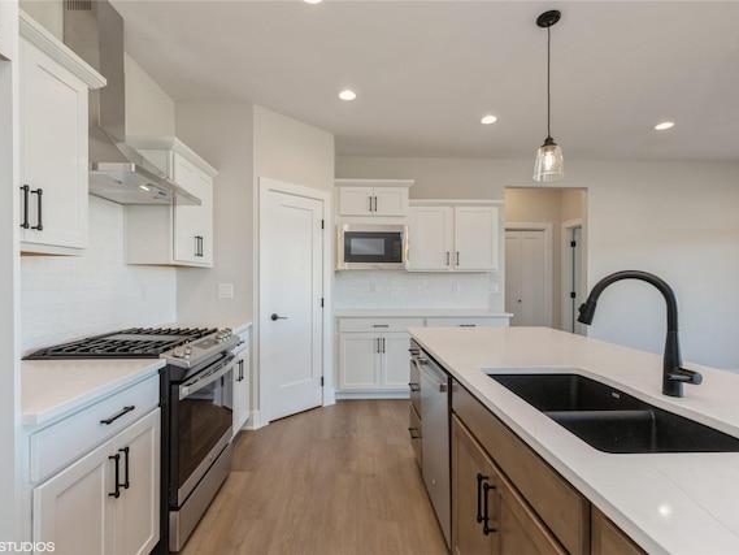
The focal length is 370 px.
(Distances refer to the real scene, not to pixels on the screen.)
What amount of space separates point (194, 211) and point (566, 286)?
5.24m

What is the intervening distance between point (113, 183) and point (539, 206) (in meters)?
5.73

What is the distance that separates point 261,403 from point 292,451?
0.60 meters

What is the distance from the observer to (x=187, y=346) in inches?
70.7

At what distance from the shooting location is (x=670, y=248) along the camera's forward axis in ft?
15.4

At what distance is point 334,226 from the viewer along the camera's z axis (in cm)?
391

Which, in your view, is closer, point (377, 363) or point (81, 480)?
point (81, 480)

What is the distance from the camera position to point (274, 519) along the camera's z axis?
76.2 inches

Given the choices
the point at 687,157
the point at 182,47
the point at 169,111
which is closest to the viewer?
the point at 182,47

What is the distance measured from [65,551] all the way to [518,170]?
496cm

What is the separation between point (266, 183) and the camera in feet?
10.4

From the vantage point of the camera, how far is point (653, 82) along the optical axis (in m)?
2.81

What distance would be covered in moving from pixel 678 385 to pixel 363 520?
1.59 m

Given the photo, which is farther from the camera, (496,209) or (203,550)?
(496,209)

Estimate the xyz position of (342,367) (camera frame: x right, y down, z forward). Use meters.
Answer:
(-0.28, 0.91, 3.76)

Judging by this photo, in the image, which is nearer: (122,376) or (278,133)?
(122,376)

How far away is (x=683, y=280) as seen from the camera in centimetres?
471

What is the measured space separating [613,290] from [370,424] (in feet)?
11.5

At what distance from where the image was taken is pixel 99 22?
200 centimetres

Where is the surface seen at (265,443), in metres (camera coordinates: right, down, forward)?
(-0.79, 1.26, 2.79)

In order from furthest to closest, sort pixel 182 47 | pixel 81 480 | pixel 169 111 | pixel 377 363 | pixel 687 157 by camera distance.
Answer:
pixel 687 157, pixel 377 363, pixel 169 111, pixel 182 47, pixel 81 480

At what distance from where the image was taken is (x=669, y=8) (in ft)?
6.62

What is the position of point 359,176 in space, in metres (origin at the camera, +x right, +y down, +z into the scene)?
(-0.13, -1.23, 4.47)
